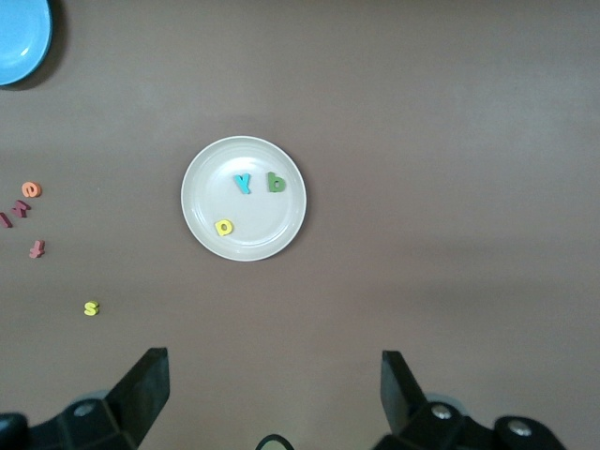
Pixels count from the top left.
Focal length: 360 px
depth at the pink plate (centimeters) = not visible
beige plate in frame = yes
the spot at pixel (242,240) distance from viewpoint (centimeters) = 60
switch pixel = no switch in this image
